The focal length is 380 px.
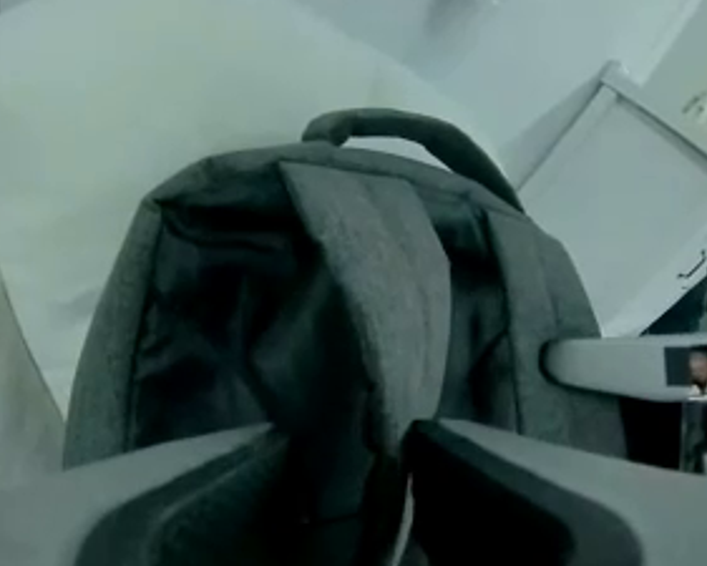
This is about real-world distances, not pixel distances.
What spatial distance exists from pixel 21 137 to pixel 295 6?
0.182m

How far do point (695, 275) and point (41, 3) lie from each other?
5.099 feet

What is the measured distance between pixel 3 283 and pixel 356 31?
357 mm

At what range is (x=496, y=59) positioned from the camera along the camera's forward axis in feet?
2.383

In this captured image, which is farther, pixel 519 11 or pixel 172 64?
pixel 519 11

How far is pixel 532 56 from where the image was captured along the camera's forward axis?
2.453ft

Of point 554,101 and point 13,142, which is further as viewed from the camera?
point 554,101

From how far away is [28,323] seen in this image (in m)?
0.159

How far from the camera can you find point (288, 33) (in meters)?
0.205

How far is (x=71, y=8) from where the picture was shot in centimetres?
13.8

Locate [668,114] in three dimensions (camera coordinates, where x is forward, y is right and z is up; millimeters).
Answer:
(744, 805, 413)

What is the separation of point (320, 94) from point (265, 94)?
0.125 ft

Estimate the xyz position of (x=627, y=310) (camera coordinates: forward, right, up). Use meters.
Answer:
(0.913, 0.749, -0.089)

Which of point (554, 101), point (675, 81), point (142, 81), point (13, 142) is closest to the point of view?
point (13, 142)

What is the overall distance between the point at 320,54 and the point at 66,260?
19.3 centimetres

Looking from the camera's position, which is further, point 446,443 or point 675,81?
point 675,81

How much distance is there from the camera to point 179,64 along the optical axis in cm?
17.2

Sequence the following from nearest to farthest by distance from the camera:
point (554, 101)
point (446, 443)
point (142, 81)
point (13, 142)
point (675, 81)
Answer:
point (446, 443) < point (13, 142) < point (142, 81) < point (554, 101) < point (675, 81)

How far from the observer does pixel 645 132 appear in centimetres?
80.0

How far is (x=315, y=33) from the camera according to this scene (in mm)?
218

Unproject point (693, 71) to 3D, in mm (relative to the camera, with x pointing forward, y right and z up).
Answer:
(1001, 1278, 761)

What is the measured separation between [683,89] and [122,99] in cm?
175.3

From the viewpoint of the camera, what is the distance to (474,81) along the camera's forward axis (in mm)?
753
